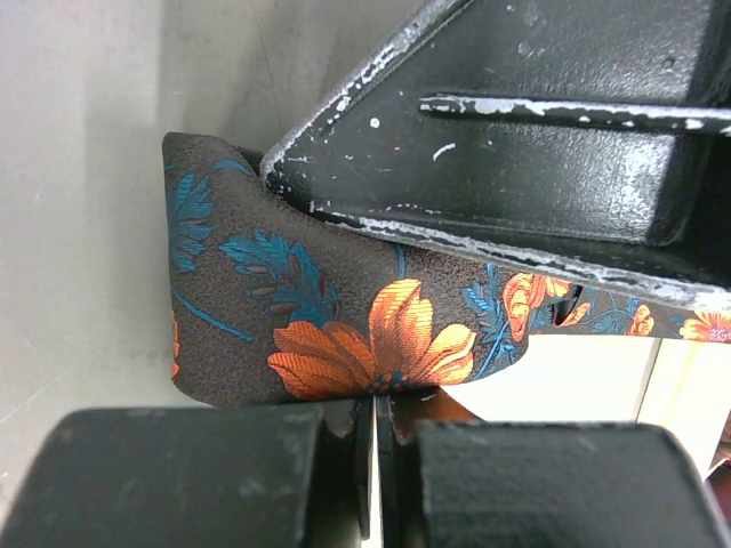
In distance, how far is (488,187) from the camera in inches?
3.02

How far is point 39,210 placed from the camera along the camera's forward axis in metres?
0.092

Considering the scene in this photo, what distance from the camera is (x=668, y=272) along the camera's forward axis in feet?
0.211

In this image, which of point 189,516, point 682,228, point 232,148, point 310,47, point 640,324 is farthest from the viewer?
point 640,324

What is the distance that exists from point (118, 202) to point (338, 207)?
53 millimetres

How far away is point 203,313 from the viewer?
0.086 m

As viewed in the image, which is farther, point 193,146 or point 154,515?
point 193,146

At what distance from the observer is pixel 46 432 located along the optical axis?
0.340ft

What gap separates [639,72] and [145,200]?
10.1cm

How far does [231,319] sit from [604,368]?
27.2 centimetres

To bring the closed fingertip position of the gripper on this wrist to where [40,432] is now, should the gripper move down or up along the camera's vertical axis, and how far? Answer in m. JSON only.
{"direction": "down", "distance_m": 0.018}

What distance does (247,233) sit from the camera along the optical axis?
0.085m

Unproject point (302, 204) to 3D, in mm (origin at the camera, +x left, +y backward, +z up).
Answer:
(14, -87, 14)

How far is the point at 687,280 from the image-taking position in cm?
6.3

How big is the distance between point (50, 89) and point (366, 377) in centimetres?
8.5

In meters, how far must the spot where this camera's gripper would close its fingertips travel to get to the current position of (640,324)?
0.178

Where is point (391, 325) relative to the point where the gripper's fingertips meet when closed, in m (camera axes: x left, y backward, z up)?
(-0.003, 0.061, 0.009)

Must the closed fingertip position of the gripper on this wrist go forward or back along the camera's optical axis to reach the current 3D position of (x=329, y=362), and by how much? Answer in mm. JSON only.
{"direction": "back", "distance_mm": 63}

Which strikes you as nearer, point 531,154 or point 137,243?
point 531,154

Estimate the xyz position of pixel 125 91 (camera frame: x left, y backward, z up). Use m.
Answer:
(0.053, -0.095, 0.040)

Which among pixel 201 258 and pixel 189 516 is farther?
pixel 201 258

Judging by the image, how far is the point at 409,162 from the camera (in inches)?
3.11

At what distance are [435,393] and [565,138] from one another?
5.2 centimetres

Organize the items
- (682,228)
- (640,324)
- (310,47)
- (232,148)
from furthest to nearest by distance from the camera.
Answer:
(640,324) > (310,47) > (232,148) > (682,228)

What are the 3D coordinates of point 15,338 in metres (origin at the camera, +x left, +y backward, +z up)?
(0.077, -0.095, -0.014)

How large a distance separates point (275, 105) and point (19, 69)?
0.053 metres

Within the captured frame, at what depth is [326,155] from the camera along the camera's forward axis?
83 millimetres
